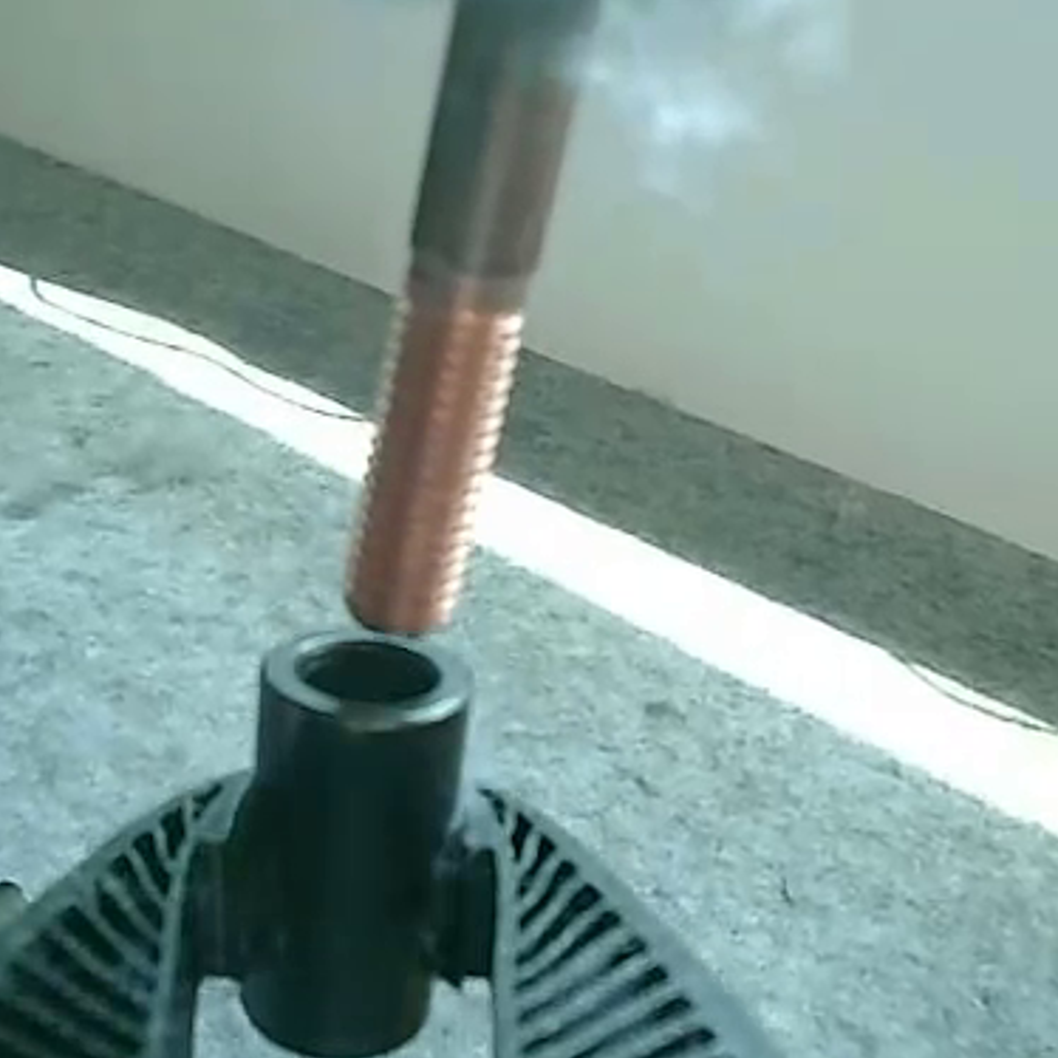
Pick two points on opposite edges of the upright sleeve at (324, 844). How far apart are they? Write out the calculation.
Physical span ≈ 1.9 cm
Edges: (226, 833), (451, 859)
Span in pixels = √((451 − 226)² + (859 − 833)²) = 226 px
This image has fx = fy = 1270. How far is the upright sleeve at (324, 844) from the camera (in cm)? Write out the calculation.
Distance from the camera = focal length × physical span ÷ span in pixels = 1270 × 1.9 ÷ 226 = 10.7 cm
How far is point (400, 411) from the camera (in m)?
0.095
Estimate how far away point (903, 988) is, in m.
0.279
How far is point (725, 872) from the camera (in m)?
0.299
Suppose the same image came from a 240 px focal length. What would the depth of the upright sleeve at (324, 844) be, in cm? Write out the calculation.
Distance from the camera = focal length × physical span ÷ span in pixels = 240 × 1.9 ÷ 226 = 2.0 cm
